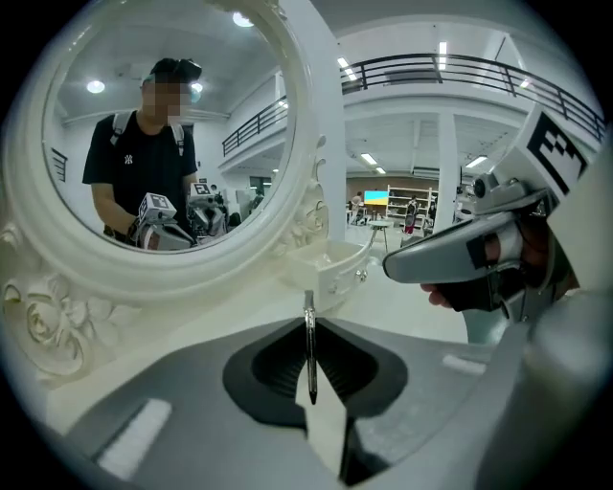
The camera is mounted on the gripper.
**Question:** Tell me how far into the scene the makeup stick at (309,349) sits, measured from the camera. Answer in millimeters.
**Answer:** It's 94 mm away.

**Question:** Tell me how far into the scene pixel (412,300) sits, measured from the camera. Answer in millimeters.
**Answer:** It's 321 mm away.

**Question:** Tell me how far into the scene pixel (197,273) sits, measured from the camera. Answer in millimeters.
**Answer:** It's 160 mm away.

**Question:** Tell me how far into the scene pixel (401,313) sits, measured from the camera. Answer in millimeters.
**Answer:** It's 284 mm away.

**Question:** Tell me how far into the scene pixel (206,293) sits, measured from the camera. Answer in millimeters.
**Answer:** It's 183 mm away.

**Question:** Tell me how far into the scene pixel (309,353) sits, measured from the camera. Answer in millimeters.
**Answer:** It's 94 mm away.

